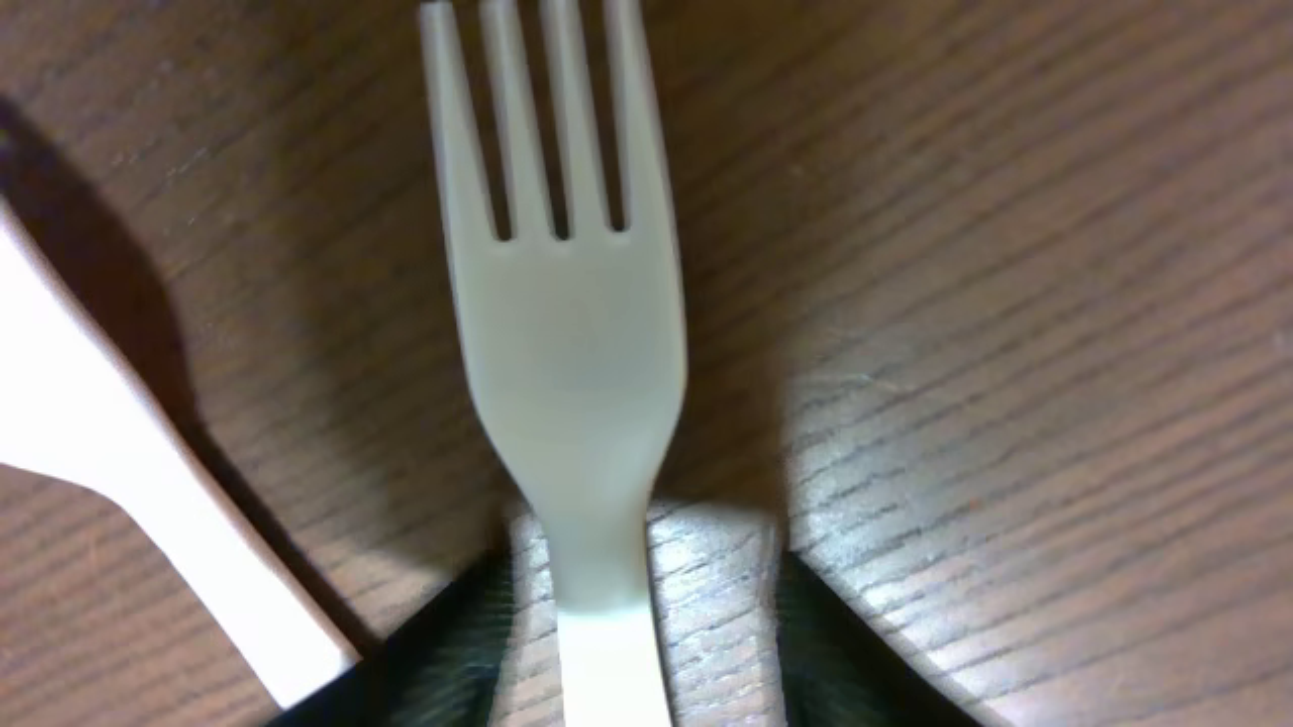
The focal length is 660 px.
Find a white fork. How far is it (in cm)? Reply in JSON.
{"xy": [568, 303], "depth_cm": 7.6}
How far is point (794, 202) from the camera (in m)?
0.07
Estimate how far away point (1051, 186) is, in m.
0.07
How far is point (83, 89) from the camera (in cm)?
7.0
